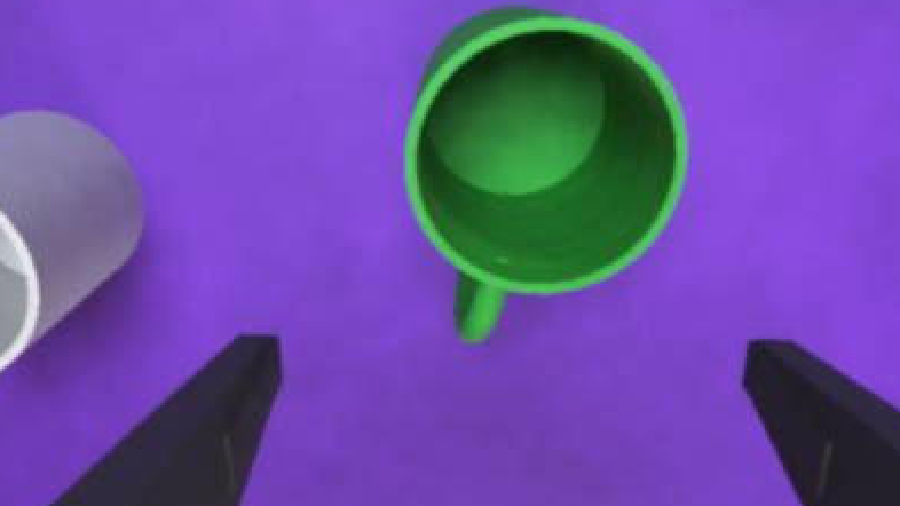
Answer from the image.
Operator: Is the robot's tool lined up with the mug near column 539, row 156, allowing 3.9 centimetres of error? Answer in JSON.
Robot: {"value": true}
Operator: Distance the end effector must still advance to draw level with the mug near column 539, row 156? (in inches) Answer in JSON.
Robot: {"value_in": 6.4}
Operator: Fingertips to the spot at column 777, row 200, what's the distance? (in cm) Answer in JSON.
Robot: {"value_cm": 21.1}
